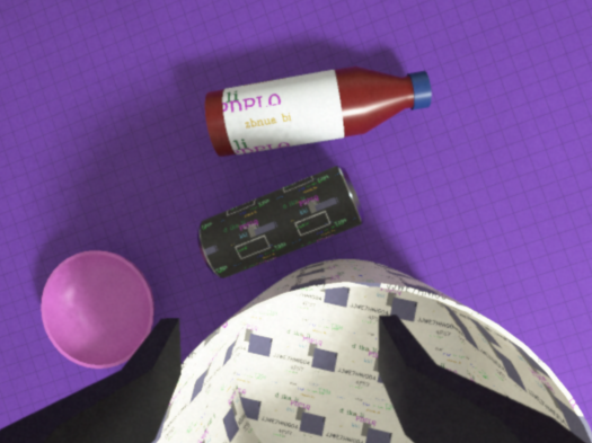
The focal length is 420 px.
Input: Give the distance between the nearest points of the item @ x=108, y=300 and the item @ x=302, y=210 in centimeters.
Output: Around 6 cm
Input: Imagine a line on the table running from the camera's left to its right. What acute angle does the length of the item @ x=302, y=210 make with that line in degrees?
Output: Around 22°
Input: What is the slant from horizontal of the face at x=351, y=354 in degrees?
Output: Around 0°
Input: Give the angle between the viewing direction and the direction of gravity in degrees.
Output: Around 8°
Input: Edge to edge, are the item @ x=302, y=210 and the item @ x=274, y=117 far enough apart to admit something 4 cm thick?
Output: No
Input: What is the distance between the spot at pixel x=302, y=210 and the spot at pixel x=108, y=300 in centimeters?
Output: Around 21 cm
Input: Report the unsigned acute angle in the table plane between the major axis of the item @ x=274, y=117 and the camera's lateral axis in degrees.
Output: Around 9°
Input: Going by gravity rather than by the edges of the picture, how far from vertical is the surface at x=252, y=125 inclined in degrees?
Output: Around 69°
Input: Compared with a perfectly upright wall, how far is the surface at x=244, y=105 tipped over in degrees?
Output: Around 76°
